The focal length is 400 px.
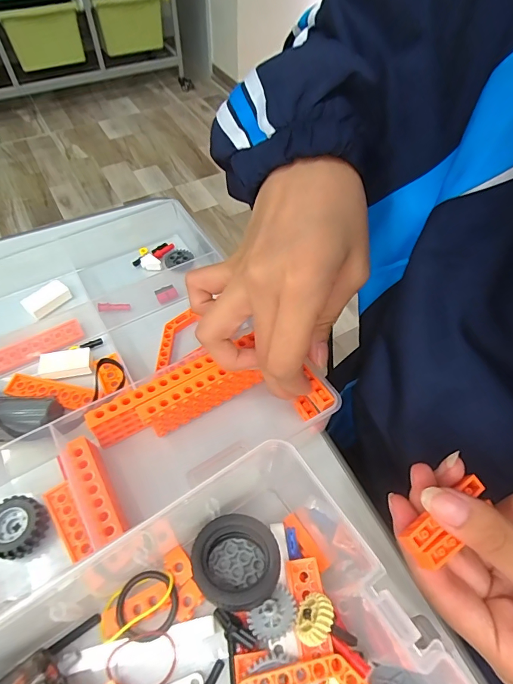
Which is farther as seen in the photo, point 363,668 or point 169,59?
point 169,59

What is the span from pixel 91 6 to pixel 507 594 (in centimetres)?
205.5

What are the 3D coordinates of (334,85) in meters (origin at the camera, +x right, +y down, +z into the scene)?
(0.042, -0.139, 0.214)

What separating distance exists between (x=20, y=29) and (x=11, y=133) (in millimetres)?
358

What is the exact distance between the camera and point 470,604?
17.7cm

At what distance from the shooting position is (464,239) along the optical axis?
226mm

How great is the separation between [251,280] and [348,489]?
0.142 m

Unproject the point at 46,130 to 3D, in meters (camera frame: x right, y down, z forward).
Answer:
(-0.871, -0.876, 1.637)

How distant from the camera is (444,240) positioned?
232 millimetres

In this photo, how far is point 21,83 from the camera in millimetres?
1589

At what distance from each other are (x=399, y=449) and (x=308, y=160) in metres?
0.199

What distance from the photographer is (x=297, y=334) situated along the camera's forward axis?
195mm

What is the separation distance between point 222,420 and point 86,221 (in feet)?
0.806

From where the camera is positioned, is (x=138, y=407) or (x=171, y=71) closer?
(x=138, y=407)

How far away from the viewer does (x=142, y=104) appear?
1750 mm

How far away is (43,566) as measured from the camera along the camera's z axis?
214 mm

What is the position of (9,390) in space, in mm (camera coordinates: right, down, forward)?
(-166, 33, 266)

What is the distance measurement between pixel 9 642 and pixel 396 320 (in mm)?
264

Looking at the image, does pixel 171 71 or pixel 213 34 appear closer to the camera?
pixel 213 34

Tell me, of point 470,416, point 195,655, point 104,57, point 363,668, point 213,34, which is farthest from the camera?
point 104,57

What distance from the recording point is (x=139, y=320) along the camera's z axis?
1.022 ft

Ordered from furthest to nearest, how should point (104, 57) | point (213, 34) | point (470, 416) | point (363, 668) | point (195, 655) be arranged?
point (104, 57) → point (213, 34) → point (470, 416) → point (195, 655) → point (363, 668)

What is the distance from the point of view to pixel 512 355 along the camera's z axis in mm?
220
